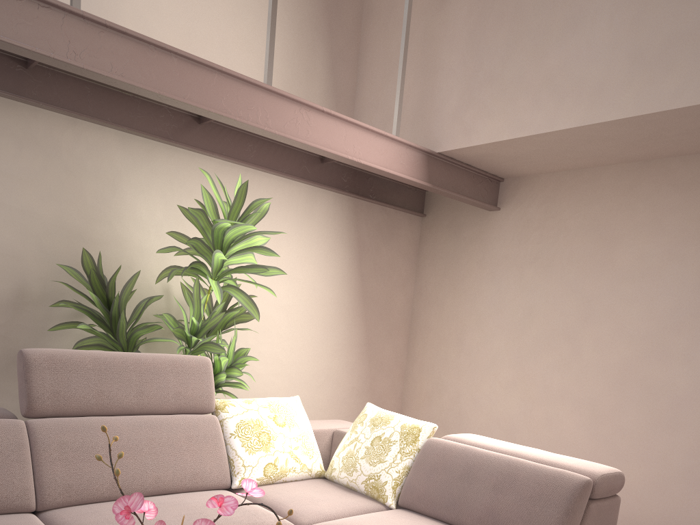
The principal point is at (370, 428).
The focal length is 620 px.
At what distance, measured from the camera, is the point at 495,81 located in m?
3.44

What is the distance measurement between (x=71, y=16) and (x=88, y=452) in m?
1.67

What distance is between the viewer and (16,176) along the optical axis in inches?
116

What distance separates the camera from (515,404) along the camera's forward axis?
13.8 ft

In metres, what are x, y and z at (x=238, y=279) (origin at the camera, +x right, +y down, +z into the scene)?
(-0.66, -0.74, 3.10)

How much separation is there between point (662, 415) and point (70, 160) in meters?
3.42

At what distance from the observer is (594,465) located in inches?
95.4

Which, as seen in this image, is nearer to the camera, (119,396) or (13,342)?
(119,396)

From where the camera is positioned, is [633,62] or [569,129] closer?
[633,62]

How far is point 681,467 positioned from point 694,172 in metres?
1.60

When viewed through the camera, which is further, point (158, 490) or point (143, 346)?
point (143, 346)

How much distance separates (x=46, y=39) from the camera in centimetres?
233

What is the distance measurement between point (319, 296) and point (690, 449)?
98.3 inches

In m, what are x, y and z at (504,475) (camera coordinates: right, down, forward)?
(0.52, 0.19, 2.43)

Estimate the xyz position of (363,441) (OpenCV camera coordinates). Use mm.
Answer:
(-36, 63, 2938)

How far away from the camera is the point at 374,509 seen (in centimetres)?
268

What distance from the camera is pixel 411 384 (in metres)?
4.92

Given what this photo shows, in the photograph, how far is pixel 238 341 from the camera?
391cm

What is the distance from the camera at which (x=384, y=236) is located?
180 inches

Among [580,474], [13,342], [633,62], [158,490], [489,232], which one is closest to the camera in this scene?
[580,474]

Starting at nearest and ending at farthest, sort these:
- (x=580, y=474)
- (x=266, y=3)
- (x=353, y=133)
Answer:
(x=580, y=474), (x=353, y=133), (x=266, y=3)

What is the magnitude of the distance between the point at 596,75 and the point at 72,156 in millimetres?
2610

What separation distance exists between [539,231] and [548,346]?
76 cm
